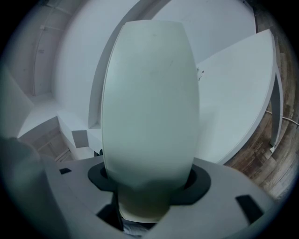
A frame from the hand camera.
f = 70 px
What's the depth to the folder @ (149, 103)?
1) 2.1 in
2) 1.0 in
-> 1
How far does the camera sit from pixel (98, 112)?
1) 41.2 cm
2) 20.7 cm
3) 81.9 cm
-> 3
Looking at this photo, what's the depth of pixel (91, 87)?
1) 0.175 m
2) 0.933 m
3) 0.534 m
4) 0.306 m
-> 3
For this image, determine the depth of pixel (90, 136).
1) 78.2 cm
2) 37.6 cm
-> 1
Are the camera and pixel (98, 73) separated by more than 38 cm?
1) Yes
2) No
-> 1
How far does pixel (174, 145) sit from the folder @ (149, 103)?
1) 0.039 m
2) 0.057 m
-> 1
